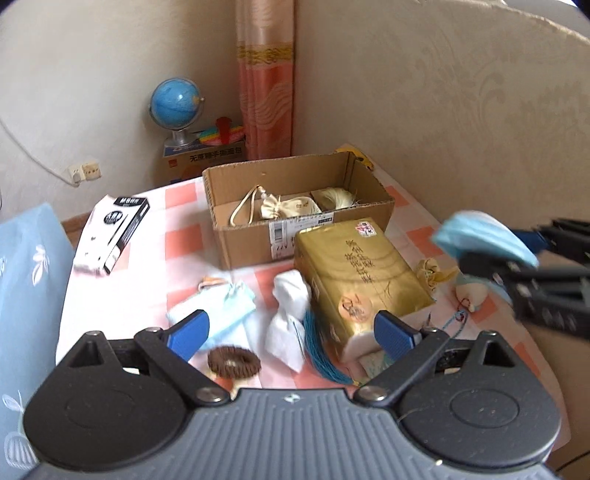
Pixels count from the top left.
Seen from the camera, of the spot at x=71, y=213 and the spot at x=333, y=326 the further one is the spot at x=71, y=213.
In this image, the depth of the spot at x=328, y=324 is roughly 24.9 cm.
From the spot at x=296, y=90 to the spot at x=328, y=324 it is 79.3 cm.
The z-distance from the camera to the spot at x=81, y=257 is 30.7 cm.
Given the spot at x=297, y=342 and the spot at x=296, y=90, the farther one from the lens is the spot at x=296, y=90.
From the viewpoint of this photo, the spot at x=486, y=140 is 28.1 cm away.
The segment joining the spot at x=297, y=342 and the spot at x=81, y=257 has a length of 32.0 cm.
